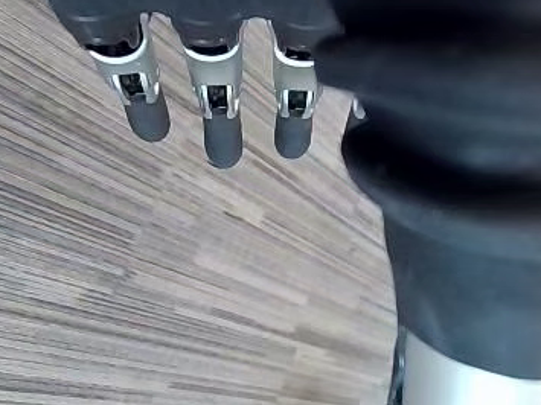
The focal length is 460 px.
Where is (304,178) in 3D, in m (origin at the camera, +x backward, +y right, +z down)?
(-0.826, 0.060, -0.040)

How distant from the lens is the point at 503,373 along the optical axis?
87 mm

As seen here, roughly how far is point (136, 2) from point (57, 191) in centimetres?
52.2

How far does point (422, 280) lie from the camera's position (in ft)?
0.276

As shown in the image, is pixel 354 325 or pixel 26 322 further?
pixel 354 325

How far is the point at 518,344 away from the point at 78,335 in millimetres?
630

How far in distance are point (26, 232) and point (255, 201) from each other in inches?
13.57

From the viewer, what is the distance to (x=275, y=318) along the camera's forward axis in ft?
2.773

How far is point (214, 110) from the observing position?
175 millimetres

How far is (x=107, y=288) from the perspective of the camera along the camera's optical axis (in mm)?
623

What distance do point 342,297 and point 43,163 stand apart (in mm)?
644

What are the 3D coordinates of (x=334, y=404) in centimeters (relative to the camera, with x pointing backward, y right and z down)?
(-101.4, 14.4, 46.0)

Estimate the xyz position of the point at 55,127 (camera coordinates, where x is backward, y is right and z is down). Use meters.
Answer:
(-0.540, -0.252, -0.087)

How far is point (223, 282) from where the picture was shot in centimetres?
75.1

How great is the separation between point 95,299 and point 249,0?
1.997 feet

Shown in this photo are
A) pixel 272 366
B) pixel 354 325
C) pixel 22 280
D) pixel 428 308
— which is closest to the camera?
pixel 428 308

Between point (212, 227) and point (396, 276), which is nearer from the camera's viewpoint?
point (396, 276)

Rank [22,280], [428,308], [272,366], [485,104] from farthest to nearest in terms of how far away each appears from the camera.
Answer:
1. [272,366]
2. [22,280]
3. [428,308]
4. [485,104]

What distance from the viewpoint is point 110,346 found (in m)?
0.643

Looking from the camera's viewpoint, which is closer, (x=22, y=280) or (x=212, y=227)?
(x=22, y=280)

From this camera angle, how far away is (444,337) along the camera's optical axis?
9.0cm

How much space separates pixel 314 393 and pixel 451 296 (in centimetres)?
96.7

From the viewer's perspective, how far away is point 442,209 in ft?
0.225
